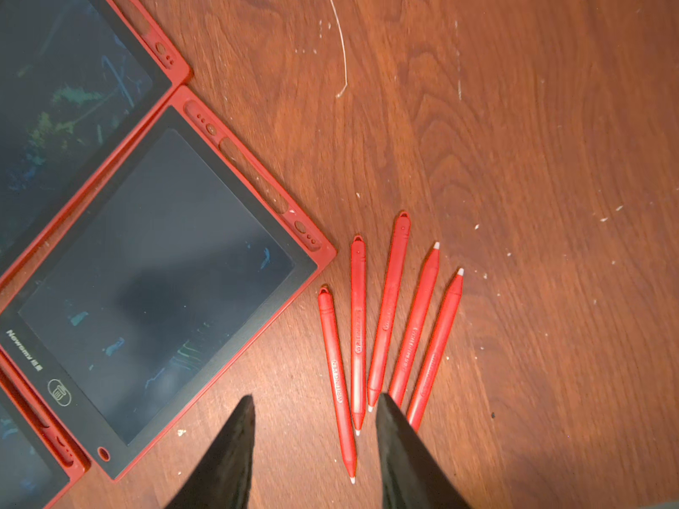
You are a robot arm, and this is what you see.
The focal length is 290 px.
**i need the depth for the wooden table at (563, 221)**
17.6 cm.

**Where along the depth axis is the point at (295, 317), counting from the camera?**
18.2 cm.

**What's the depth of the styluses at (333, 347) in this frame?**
17.9 cm.

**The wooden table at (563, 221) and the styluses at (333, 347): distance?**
15.3 cm.

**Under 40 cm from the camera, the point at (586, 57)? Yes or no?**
Yes.

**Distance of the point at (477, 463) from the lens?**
18.5 cm.

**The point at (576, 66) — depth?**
17.1 cm.

